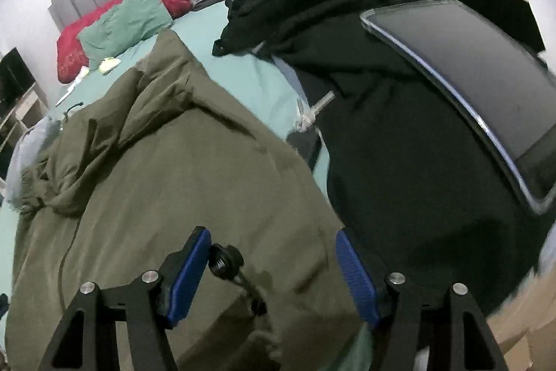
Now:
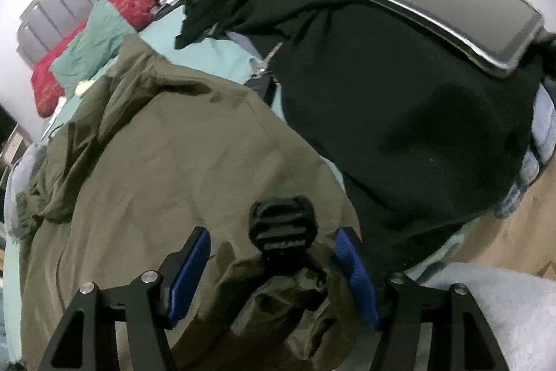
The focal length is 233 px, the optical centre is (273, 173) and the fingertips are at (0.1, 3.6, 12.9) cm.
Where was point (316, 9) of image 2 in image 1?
[380, 74]
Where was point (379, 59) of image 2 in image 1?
[433, 162]
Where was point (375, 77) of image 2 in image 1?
[425, 181]
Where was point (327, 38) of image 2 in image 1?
[386, 116]
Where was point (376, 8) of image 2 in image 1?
[440, 98]
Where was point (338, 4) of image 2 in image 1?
[403, 77]
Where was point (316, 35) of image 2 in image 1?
[376, 110]
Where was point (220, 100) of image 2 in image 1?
[260, 151]
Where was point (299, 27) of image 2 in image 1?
[359, 91]
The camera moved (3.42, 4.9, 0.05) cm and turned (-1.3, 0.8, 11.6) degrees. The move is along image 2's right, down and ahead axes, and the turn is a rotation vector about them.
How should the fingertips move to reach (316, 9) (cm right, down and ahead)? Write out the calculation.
Same point in image 1: (380, 74)
Lens distortion: too large to triangulate
Depth ≈ 19.4 cm
Right of the camera ≈ 4.5 cm
Down from the camera ≈ -16.9 cm
Offset = (right, down, depth) - fingertips = (4.5, -16.9, 19.4) - (0.1, 3.6, 12.9) = (4.4, -20.5, 6.5) cm
Between the fingers? no
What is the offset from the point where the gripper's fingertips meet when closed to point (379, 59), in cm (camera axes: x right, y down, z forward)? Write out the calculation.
Same point in image 1: (433, 162)
Lens distortion: too large to triangulate
Depth ≈ 14.2 cm
Right of the camera ≈ 7.7 cm
Down from the camera ≈ -8.3 cm
Offset = (right, down, depth) - fingertips = (7.7, -8.3, 14.2) - (0.1, 3.6, 12.9) = (7.6, -11.9, 1.3) cm
Between the fingers? no
